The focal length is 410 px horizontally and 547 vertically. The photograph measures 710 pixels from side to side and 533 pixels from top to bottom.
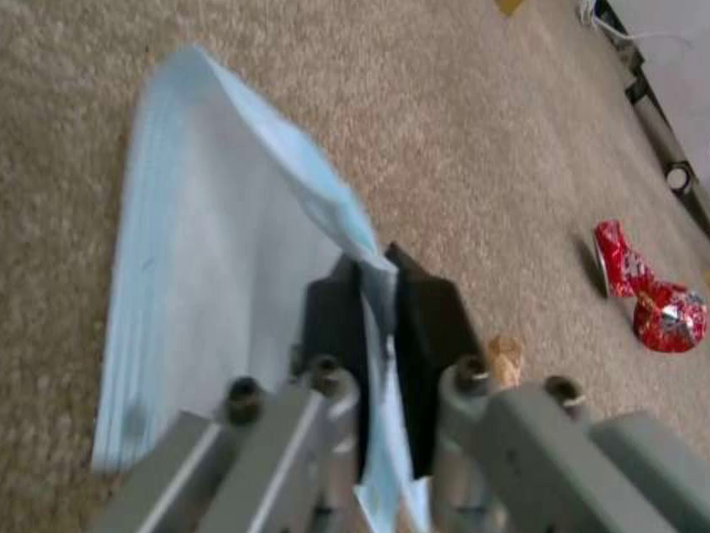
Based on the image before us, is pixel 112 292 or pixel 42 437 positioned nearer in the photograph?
pixel 42 437

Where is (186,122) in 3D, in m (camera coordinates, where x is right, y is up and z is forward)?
(-0.062, 0.040, 0.149)

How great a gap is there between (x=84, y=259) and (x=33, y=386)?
31 mm

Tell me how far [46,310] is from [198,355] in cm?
4.2

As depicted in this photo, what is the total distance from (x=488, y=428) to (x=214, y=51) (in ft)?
0.548

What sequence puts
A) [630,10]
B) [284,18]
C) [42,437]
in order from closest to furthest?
1. [42,437]
2. [284,18]
3. [630,10]

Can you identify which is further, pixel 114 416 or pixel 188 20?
pixel 188 20

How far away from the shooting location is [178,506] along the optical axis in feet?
0.210

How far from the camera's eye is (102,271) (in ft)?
0.398

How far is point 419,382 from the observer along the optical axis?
9.9 centimetres

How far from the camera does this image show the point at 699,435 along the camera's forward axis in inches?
17.79

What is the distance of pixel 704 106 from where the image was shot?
1.065 metres

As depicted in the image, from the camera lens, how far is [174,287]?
0.131 meters

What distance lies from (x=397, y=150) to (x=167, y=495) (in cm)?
21.5

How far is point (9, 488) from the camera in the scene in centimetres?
9.1

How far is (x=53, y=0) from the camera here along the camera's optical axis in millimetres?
144

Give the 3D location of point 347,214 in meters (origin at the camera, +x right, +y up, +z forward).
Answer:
(-0.003, 0.013, 0.136)

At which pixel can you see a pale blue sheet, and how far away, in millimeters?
[211,250], 144 millimeters
